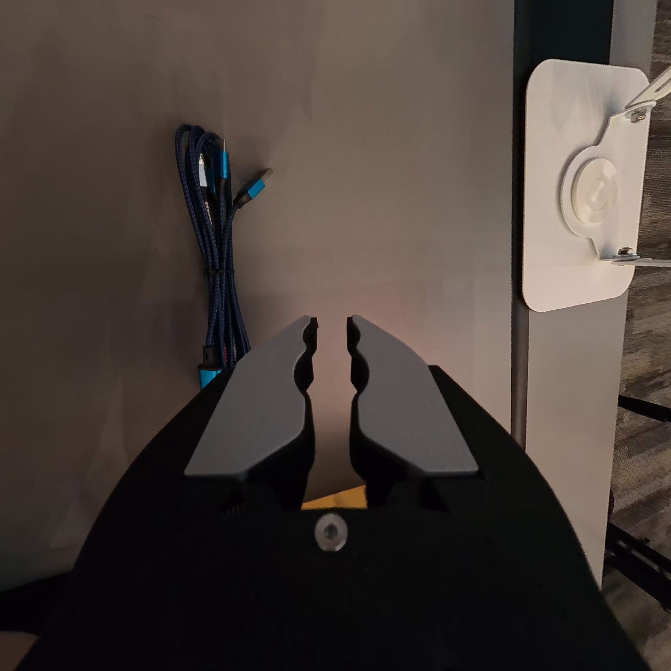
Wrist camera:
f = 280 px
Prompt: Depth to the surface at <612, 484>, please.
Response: 162.2 cm.

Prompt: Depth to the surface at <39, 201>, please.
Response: 16.8 cm.

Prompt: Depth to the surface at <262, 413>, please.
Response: 7.9 cm.

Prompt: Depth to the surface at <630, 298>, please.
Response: 142.8 cm.

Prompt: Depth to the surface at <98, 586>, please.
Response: 4.7 cm.

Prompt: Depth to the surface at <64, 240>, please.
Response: 17.5 cm.

